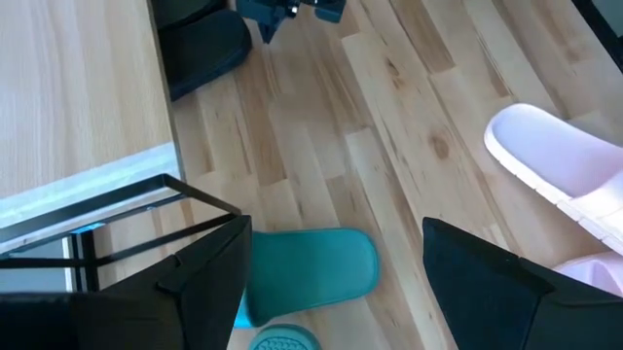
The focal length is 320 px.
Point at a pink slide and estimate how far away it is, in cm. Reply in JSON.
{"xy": [566, 161], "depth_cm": 36.8}
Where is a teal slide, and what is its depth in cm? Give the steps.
Position in the image: (314, 265)
Endpoints: (304, 230), (307, 308)
Size in the image = sqrt((307 - 304)^2 + (308 - 230)^2) = 78 px
Actual size: about 8.6 cm
Depth = focal length * actual size / size in the image = 320 * 8.6 / 78 = 35.3 cm
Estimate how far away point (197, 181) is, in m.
0.43
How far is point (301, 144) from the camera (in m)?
0.43
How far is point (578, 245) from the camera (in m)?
0.36
